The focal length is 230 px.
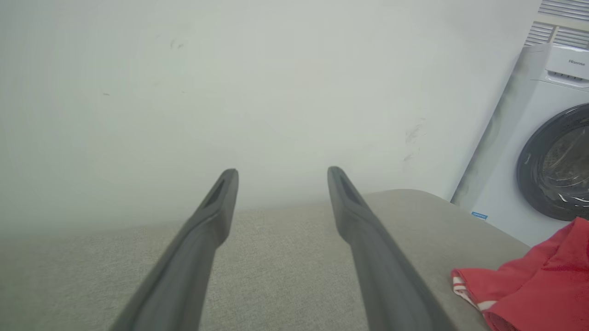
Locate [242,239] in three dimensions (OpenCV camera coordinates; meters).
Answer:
(-0.074, 0.118, 0.326)

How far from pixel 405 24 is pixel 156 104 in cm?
63.2

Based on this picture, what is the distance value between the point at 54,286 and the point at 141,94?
299 mm

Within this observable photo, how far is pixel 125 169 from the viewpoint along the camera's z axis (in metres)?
0.42

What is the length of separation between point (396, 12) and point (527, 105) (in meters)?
0.67

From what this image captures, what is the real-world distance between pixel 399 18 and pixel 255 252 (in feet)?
2.12

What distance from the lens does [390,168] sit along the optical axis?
2.573 feet

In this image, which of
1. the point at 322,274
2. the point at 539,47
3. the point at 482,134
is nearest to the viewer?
the point at 322,274

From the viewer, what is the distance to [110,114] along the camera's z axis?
379mm

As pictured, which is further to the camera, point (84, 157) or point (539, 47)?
point (539, 47)

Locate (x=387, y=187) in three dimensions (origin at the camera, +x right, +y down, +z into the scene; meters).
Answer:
(0.339, 0.108, 0.816)

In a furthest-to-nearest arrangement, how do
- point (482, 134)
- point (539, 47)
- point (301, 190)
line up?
point (482, 134) > point (539, 47) > point (301, 190)

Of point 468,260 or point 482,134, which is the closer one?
point 468,260

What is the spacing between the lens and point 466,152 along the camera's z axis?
37.91 inches

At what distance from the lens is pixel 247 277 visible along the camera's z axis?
0.857 ft

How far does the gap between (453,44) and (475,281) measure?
0.72 meters

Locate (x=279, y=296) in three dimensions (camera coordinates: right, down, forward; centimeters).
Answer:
(-1.6, 15.2, 24.4)

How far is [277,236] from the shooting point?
0.34 m

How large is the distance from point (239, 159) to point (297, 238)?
0.25 metres

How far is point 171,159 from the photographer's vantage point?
450 millimetres

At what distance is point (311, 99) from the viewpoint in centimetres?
54.7

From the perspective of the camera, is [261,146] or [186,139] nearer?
[186,139]

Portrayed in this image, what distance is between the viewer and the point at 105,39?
13.44 inches
